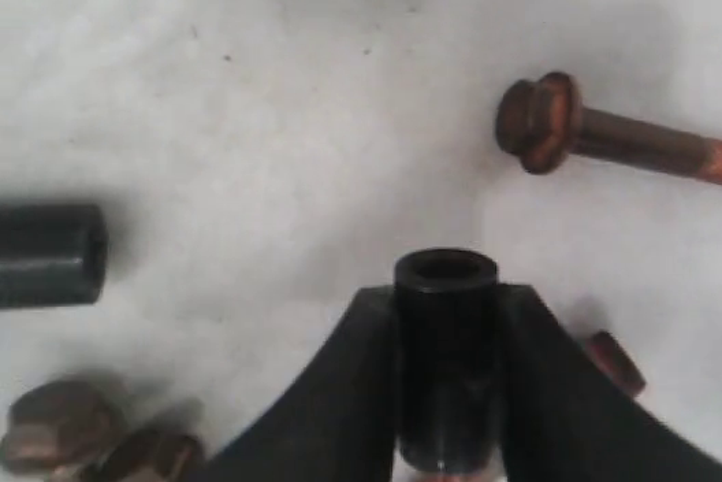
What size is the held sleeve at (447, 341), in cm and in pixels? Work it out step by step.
Physical size ~ 3.4 cm
Edges: (445, 248), (450, 472)
Apparent size = sqrt((450 - 445)**2 + (472 - 248)**2) = 224 px
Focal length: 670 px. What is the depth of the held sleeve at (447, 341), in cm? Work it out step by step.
Distance = focal length * physical size / apparent size = 670 * 3.4 / 224 = 10.2 cm
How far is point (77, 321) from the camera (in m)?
0.112
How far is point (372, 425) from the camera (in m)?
0.081
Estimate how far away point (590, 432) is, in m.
0.072
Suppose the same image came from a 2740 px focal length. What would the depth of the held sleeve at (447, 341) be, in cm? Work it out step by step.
Distance = focal length * physical size / apparent size = 2740 * 3.4 / 224 = 41.6 cm
